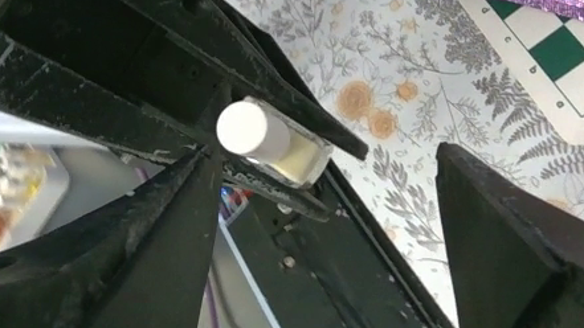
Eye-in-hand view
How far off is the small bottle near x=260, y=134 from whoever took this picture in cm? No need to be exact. about 17 cm
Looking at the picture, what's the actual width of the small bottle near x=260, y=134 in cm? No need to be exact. about 2 cm
